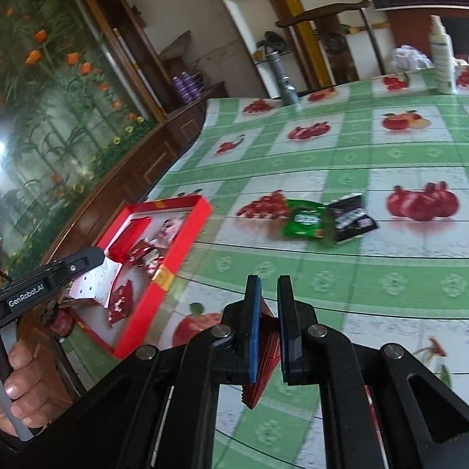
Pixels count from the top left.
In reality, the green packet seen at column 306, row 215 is 3.6 centimeters wide.
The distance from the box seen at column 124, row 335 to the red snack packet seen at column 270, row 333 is 22.8 centimeters.
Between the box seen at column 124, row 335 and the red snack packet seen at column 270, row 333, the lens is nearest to the red snack packet.
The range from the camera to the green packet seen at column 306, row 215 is 27.3 centimeters.
